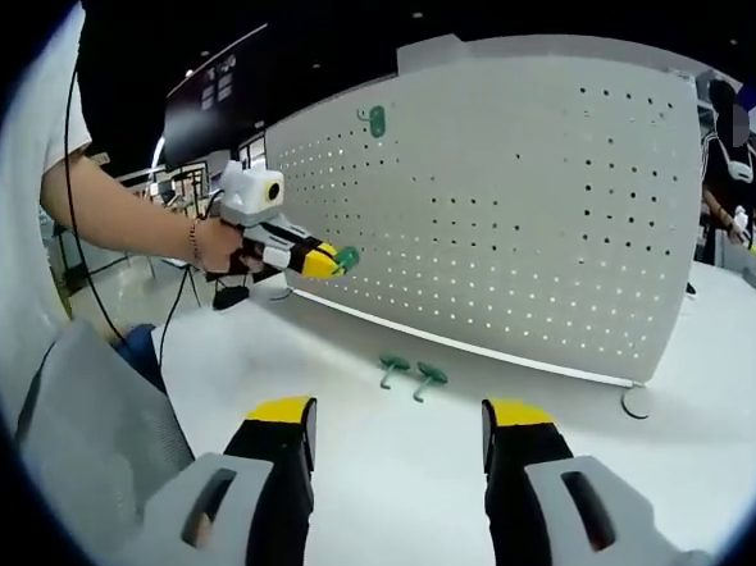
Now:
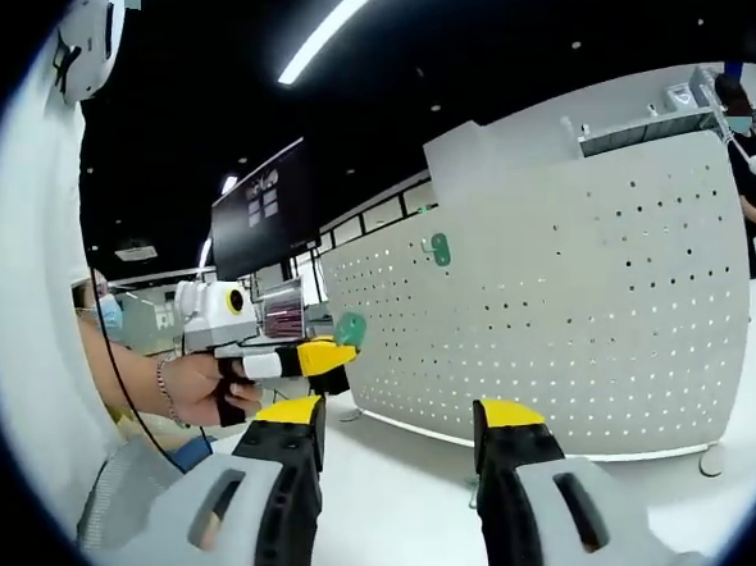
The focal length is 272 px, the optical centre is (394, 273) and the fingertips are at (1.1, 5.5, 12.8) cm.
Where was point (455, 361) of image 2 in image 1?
[394, 252]
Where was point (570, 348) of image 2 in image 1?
[514, 257]
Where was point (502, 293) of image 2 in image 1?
[450, 187]
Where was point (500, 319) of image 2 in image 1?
[444, 214]
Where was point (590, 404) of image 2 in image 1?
[522, 315]
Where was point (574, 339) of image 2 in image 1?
[519, 248]
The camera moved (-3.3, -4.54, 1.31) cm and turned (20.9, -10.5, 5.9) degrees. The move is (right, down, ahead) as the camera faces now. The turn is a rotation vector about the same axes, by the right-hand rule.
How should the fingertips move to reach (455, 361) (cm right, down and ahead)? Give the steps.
In image 1: (394, 252)
Lens distortion: too large to triangulate
Estimated depth ≈ 37.0 cm
Right of the camera ≈ 8.7 cm
Down from the camera ≈ 12.7 cm
Offset = (right, down, depth) - fingertips = (8.7, 12.7, 37.0) - (1.1, 5.5, 12.8) = (7.6, 7.2, 24.2) cm
Would closing now pinch that exact spot? no
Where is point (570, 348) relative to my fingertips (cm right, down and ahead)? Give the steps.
In image 1: (514, 257)
Lens distortion: too large to triangulate
Estimated depth ≈ 25.3 cm
Right of the camera ≈ 20.0 cm
Down from the camera ≈ 8.6 cm
Offset = (right, down, depth) - fingertips = (20.0, 8.6, 25.3) - (1.1, 5.5, 12.8) = (18.9, 3.1, 12.5) cm
Would closing now pinch that exact spot? no
